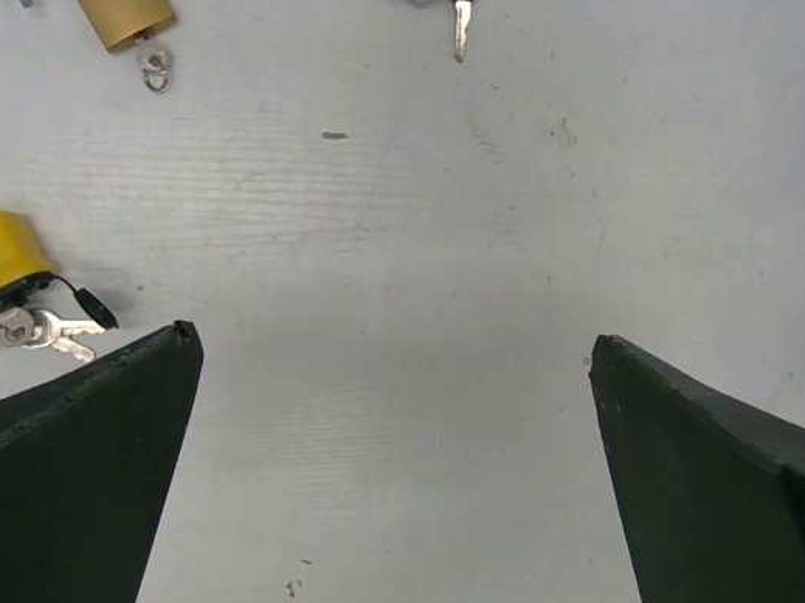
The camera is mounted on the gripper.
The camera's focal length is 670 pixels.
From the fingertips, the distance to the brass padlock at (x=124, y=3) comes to 25.8 centimeters.
